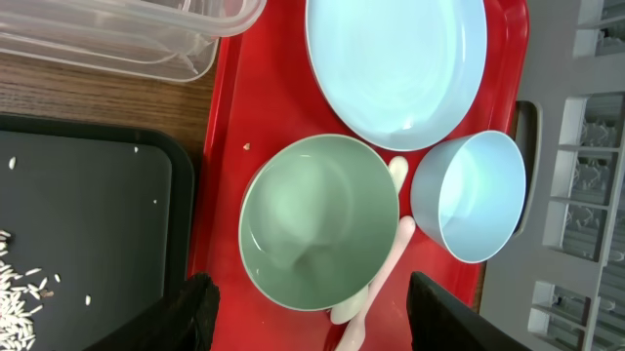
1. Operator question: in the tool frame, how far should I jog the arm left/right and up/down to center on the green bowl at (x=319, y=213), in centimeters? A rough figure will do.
right: 1 cm / down: 7 cm
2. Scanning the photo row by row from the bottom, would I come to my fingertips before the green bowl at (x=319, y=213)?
yes
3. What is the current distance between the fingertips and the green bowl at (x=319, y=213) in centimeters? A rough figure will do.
~16 cm
